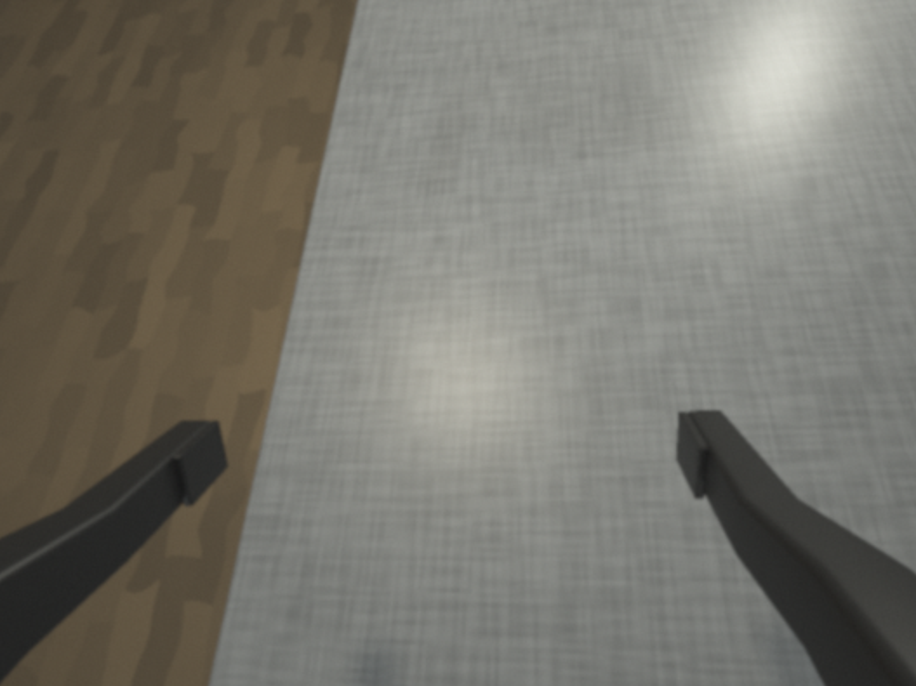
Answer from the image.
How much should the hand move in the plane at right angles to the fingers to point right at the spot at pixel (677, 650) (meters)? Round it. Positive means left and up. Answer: (-0.06, -0.08)
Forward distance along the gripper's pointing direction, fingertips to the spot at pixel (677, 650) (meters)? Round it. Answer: 0.02
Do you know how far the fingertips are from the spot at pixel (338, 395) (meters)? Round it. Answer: 0.11
